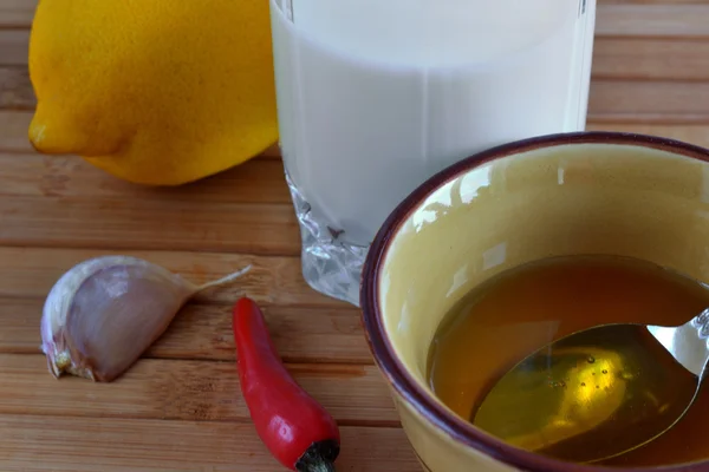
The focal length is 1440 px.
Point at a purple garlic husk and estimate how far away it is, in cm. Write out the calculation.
Pixel: (111, 315)
Edges: (43, 351), (248, 268)
Span in pixels = √((248 − 43)² + (351 − 268)²) = 221 px
Actual span ≈ 4.4 cm
Depth = focal length × actual span / span in pixels = 1440 × 4.4 / 221 = 28.7 cm
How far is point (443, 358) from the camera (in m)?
0.253
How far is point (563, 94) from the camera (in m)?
0.264
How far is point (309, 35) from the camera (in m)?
0.258
